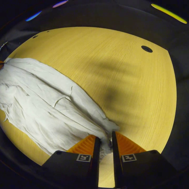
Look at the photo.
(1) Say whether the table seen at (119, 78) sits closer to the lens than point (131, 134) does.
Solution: no
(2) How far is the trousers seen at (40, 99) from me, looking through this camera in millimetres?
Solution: 178 mm
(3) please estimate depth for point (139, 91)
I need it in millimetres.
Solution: 189 mm
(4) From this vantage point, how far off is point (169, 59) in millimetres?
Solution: 241 mm
